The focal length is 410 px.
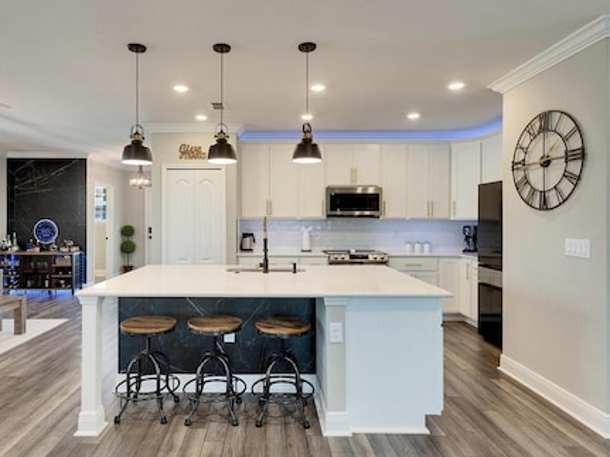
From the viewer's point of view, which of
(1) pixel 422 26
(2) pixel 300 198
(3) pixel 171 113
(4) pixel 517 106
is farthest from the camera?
(2) pixel 300 198

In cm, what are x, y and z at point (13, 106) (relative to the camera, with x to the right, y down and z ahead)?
(-327, -136, 424)

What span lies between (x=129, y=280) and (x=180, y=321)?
58cm

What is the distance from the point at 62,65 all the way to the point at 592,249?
414 cm

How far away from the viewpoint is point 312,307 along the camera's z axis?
3.32m

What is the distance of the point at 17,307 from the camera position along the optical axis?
4524 mm

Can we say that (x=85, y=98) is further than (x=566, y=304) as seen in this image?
Yes

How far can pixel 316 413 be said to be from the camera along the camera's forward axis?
116 inches

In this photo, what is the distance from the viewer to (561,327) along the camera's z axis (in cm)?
322

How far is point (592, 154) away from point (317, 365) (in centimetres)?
241

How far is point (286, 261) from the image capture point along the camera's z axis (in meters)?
5.63

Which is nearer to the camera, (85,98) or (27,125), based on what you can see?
(85,98)

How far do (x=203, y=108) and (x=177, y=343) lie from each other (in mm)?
2557

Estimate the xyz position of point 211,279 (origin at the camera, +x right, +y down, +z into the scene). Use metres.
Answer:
(-0.70, 0.38, 2.98)

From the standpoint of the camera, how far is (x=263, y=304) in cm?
331

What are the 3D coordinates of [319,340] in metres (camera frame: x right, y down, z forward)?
(0.09, 0.85, 3.14)

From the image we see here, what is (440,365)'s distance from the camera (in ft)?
9.19

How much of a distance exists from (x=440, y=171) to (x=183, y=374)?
4507mm

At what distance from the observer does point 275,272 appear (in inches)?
140

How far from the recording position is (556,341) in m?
3.26

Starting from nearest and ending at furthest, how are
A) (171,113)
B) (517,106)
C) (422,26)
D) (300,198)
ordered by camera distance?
(422,26) < (517,106) < (171,113) < (300,198)

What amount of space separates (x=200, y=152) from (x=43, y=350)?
288 cm

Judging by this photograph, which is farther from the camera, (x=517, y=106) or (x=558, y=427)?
(x=517, y=106)
